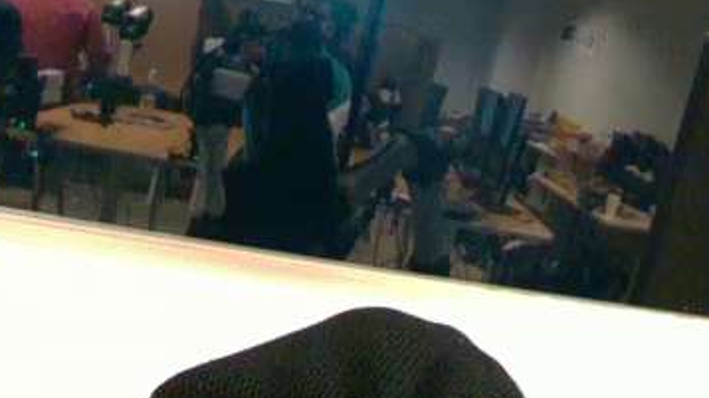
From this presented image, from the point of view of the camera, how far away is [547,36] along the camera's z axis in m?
0.535

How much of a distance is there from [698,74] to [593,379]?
11.31 inches

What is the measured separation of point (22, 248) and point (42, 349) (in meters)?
0.079

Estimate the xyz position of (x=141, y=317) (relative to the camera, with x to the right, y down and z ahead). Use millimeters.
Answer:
(-160, 89, 516)

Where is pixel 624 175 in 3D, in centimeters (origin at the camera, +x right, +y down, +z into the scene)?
(24.5, -2.1, 56.1)

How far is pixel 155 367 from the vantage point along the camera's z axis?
527 mm

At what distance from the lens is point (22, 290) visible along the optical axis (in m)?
0.505

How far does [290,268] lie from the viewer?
1.725 feet

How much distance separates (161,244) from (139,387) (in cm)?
11.3

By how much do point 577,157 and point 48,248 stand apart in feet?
1.420

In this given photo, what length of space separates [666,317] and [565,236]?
112 millimetres

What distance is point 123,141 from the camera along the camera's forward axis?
53.7 cm

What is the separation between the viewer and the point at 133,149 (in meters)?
0.539

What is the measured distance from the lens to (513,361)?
548mm

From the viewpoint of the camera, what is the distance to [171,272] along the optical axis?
51.1cm

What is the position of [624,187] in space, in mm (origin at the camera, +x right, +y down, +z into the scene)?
(246, -11, 563)

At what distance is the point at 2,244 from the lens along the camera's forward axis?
499 mm

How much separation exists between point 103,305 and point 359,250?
20.4cm
